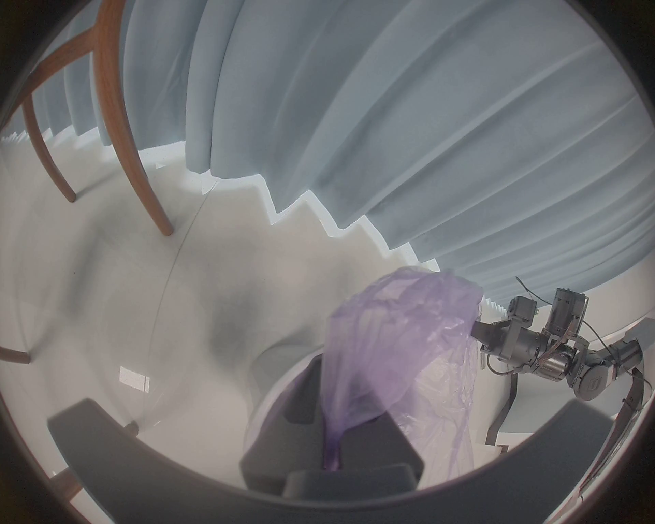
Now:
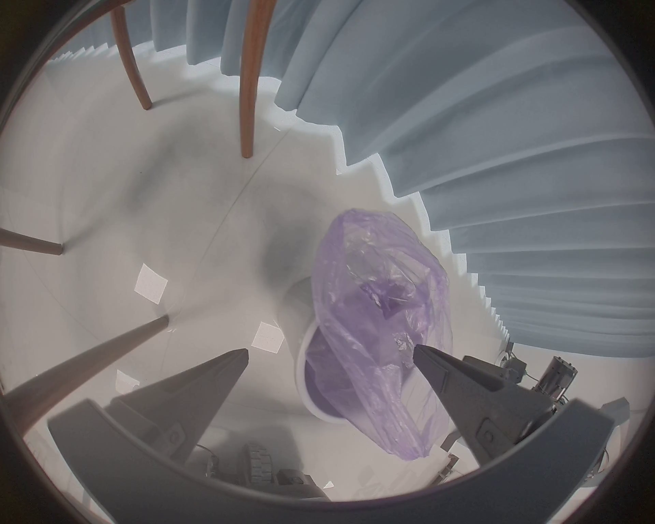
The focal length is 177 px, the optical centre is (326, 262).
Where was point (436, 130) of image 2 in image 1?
[358, 146]
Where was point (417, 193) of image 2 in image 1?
[363, 217]
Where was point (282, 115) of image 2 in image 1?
[198, 178]
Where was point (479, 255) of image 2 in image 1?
[448, 254]
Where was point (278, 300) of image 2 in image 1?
[241, 382]
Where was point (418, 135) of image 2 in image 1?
[342, 157]
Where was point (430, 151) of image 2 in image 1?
[359, 170]
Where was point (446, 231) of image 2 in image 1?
[407, 245]
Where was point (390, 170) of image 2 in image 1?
[327, 202]
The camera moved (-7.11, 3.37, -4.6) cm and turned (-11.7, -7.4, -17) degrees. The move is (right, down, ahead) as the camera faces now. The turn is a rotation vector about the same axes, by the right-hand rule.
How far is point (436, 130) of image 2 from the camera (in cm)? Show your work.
Same point in image 1: (358, 146)
Lens distortion: too large to triangulate
Depth by eye ≈ 33.0 cm
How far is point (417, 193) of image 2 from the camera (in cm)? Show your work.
Same point in image 1: (363, 217)
Lens distortion: too large to triangulate
Depth by eye ≈ 59.7 cm
